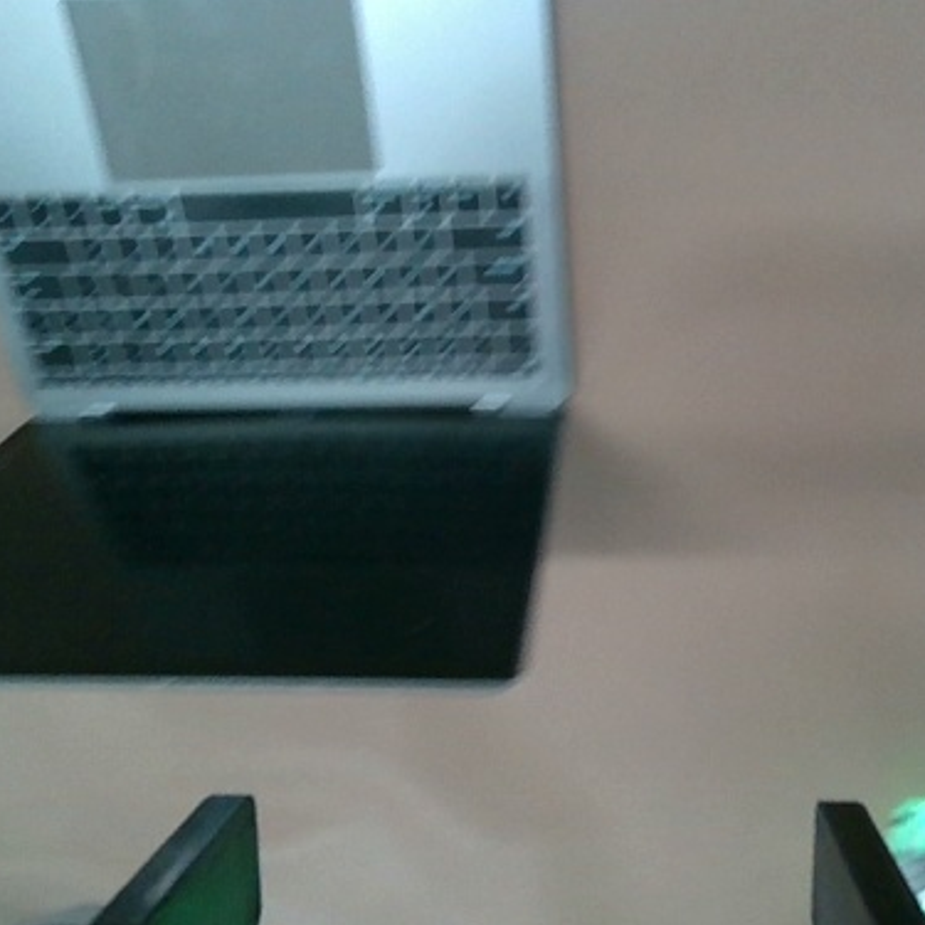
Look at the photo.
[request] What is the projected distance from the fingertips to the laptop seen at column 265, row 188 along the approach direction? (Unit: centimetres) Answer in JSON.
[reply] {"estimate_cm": 32.0}
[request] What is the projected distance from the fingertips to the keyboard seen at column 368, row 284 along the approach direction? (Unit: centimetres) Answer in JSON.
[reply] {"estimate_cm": 33.4}
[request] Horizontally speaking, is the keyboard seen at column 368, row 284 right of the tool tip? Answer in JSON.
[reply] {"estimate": false}
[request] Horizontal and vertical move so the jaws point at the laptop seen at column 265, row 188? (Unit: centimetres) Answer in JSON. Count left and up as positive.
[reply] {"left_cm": 15.2, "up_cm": 16.3}
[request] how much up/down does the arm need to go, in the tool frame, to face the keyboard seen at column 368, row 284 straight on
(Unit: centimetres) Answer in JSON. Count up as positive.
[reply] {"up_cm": 11.8}
